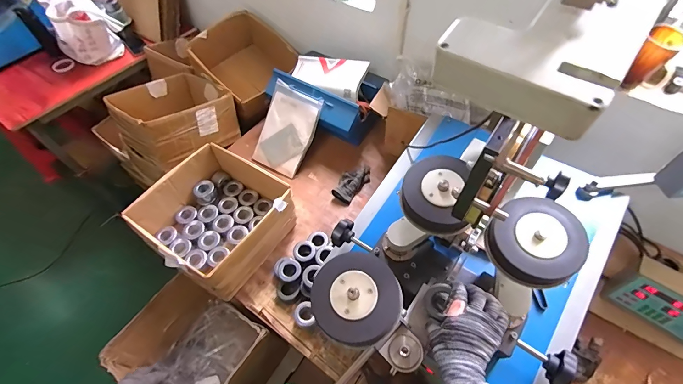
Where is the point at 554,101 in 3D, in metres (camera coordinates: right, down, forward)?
(0.137, -0.058, 0.213)

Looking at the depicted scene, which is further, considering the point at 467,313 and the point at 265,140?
the point at 265,140

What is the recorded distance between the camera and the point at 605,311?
0.843 m

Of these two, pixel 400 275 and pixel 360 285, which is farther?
pixel 400 275

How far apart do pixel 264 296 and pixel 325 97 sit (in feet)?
2.060

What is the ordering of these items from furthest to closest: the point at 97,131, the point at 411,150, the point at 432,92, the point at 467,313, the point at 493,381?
1. the point at 97,131
2. the point at 432,92
3. the point at 411,150
4. the point at 493,381
5. the point at 467,313

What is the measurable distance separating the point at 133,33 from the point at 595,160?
191.1 centimetres

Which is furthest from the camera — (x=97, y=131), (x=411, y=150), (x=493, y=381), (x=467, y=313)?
(x=97, y=131)

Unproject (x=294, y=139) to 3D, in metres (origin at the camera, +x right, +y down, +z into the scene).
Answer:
(-0.156, -0.174, 1.102)

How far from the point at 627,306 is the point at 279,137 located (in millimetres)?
1071

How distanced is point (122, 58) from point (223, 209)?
3.432ft

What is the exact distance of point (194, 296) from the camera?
100.0 cm

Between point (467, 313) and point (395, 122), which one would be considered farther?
point (395, 122)

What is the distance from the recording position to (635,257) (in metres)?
0.834

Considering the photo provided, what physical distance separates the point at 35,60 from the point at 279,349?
1642 mm

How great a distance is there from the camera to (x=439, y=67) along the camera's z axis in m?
0.249

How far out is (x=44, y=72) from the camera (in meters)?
1.481

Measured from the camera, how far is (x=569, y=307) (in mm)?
677

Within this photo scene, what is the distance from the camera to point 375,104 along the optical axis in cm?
105.4

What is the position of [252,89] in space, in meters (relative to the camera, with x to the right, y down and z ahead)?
(-0.416, -0.481, 1.560)

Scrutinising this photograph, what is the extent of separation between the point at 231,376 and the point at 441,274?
0.547m

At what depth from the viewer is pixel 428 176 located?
574 millimetres

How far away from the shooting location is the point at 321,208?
3.494ft
